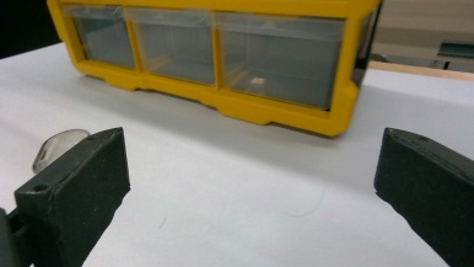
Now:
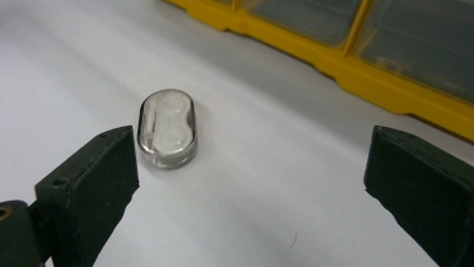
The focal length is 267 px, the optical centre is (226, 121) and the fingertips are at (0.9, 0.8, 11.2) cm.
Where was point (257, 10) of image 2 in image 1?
[157, 70]
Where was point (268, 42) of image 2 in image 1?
[167, 92]
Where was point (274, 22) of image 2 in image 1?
[169, 76]
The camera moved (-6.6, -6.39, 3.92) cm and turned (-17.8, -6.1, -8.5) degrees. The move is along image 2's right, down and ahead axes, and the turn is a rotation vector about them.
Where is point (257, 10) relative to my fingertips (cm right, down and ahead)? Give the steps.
Match in image 1: (157, 70)
Lens distortion: small
Without the rotation = (157, 70) rotated by (17.8, 6.1, 8.5) degrees = (196, -31)
Shift in x = 196 - 257 = -61 px
Pixels from centre = 196 - 226 = -30 px
Depth = (focal length * move right - pixels from centre * move ahead) / shift = (267 * (-6.6) - (-30) * 3.92) / (-61) = (-1762.2 - (-117.6)) / (-61) = -1644.6 / (-61) = 27.0 cm
Right of the camera = (x - centre x) * depth / focal length = (257 - 226) * 27.0 / 267 = 3.1 cm
Down from the camera = (y - centre y) * depth / focal length = (10 - 121) * 27.0 / 267 = -11.2 cm
Offset = (right, down, depth) - fingertips = (3.1, -11.2, 27.0) - (0.9, 0.8, 11.2) = (2.2, -12.0, 15.8) cm
Is that point where the fingertips would close? no
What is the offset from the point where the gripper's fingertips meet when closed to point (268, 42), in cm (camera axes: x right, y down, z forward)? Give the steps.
Match in image 1: (167, 92)
Lens distortion: small
Without the rotation = (167, 92) rotated by (17.8, 6.1, 8.5) degrees = (204, -4)
Shift in x = 204 - 268 = -64 px
Pixels from centre = 204 - 226 = -22 px
Depth = (focal length * move right - pixels from centre * move ahead) / shift = (267 * (-6.6) - (-22) * 3.92) / (-64) = (-1762.2 - (-86.24)) / (-64) = -1675.96 / (-64) = 26.2 cm
Right of the camera = (x - centre x) * depth / focal length = (268 - 226) * 26.2 / 267 = 4.1 cm
Down from the camera = (y - centre y) * depth / focal length = (42 - 121) * 26.2 / 267 = -7.8 cm
Offset = (right, down, depth) - fingertips = (4.1, -7.8, 26.2) - (0.9, 0.8, 11.2) = (3.2, -8.6, 15.0) cm
Is that point where the fingertips would close? no
